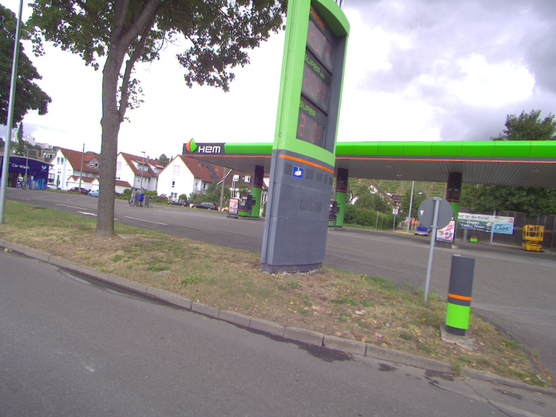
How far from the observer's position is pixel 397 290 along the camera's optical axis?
691cm

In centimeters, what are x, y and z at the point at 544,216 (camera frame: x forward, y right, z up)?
(3414, 2522, -79)

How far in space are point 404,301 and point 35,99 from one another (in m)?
22.7

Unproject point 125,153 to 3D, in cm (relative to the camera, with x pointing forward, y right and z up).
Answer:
(7754, -3537, 1223)

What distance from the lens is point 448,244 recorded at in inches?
799

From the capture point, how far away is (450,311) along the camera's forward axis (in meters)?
5.94

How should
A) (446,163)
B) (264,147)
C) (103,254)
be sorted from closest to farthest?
(103,254) < (446,163) < (264,147)

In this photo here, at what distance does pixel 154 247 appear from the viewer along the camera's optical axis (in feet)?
26.5

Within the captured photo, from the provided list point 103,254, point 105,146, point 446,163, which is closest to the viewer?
point 103,254

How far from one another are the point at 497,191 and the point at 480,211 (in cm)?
239

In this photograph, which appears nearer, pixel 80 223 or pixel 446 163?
pixel 80 223

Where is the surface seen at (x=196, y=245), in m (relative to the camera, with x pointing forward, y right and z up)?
(9.55, -2.31, -0.99)

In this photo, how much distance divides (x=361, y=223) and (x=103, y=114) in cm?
5178

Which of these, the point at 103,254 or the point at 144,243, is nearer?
the point at 103,254

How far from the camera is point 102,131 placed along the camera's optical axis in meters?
8.42

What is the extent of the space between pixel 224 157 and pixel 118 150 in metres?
18.3

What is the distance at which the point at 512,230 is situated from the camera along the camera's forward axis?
3523 cm

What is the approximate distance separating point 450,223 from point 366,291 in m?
1.93

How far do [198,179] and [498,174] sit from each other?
5610 centimetres

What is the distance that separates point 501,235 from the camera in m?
35.6

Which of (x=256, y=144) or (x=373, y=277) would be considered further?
(x=256, y=144)

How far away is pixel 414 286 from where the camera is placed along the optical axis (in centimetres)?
742

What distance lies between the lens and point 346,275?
7609 mm
